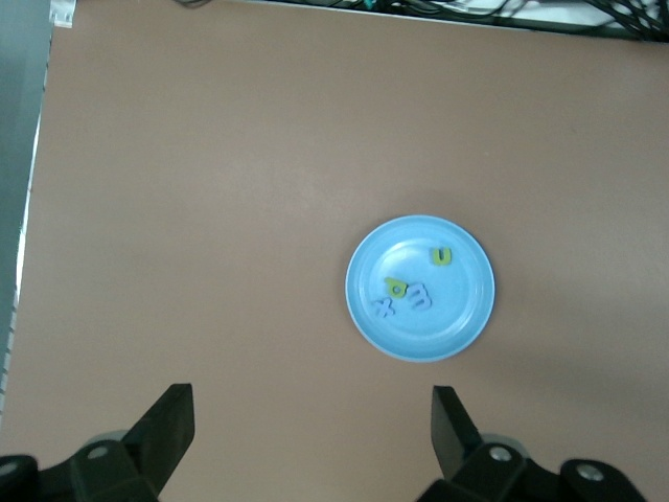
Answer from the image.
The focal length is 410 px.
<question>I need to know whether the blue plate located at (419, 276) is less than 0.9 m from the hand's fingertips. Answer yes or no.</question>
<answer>yes</answer>
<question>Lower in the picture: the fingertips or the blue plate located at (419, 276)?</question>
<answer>the fingertips</answer>
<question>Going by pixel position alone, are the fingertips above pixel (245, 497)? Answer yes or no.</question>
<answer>yes</answer>
